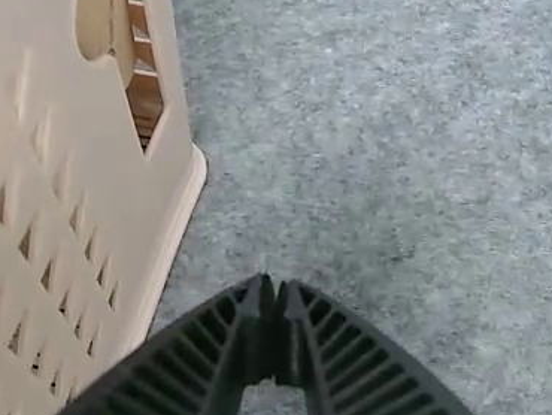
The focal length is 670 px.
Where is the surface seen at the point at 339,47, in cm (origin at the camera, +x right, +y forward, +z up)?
(2.9, 30.9, 7.5)

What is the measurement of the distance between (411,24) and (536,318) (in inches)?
6.01

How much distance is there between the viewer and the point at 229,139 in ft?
0.925

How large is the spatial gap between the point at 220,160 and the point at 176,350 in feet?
0.564

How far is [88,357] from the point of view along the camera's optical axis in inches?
7.97

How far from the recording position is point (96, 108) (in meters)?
0.165

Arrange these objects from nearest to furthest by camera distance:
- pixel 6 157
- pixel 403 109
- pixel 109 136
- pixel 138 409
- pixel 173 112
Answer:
pixel 138 409 → pixel 6 157 → pixel 109 136 → pixel 173 112 → pixel 403 109

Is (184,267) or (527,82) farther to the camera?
(527,82)

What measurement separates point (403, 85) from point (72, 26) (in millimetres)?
181

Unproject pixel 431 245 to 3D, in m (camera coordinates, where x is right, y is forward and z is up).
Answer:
(0.059, 0.253, -0.015)

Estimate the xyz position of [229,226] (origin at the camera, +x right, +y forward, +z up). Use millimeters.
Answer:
(-18, 260, -7)

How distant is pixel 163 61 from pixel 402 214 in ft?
0.360

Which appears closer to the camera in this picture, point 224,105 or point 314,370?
point 314,370

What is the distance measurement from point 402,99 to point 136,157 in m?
0.136

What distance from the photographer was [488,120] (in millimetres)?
284

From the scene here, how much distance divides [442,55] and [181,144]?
13.5cm

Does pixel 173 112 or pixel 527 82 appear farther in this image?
pixel 527 82

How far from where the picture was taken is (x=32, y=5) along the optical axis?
0.126 metres

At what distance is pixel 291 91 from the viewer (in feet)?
0.968

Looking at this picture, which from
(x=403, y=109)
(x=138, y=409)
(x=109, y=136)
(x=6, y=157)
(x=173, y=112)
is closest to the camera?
(x=138, y=409)

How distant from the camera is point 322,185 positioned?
26.9 cm

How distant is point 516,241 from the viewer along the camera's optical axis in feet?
0.831

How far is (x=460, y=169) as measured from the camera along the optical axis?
0.890 ft
